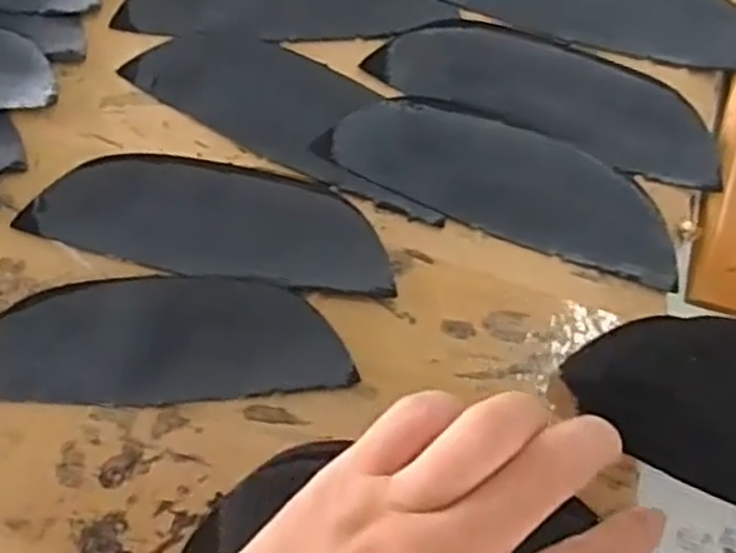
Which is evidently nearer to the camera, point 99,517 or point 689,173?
point 99,517

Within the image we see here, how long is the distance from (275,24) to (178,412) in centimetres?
17.0

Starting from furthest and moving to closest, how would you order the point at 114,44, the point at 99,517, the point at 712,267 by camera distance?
the point at 114,44
the point at 712,267
the point at 99,517

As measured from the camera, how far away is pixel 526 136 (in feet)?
1.065

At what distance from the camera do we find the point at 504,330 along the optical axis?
11.88 inches

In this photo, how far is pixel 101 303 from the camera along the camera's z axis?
1.014 ft

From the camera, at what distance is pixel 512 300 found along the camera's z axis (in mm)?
306

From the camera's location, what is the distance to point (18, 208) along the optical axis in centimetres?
32.2

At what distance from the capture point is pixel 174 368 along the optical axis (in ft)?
0.980

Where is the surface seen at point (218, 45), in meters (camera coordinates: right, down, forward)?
(-0.064, -0.099, 0.344)

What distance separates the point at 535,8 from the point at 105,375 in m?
0.234

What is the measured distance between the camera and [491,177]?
321 millimetres

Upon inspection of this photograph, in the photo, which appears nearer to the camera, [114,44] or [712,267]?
[712,267]

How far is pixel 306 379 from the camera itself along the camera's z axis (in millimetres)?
295

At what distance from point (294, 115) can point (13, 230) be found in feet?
0.397

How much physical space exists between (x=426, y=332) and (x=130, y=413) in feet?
0.371

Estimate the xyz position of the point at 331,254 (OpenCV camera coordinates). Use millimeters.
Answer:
(-14, -8, 310)

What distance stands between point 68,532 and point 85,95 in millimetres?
175

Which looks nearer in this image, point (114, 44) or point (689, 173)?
point (689, 173)

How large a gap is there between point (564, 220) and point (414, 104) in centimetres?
7.8

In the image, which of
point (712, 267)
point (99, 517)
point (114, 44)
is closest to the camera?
point (99, 517)

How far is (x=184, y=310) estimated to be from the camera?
0.304m

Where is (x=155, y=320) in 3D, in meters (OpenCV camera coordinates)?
(-0.080, 0.017, 0.304)
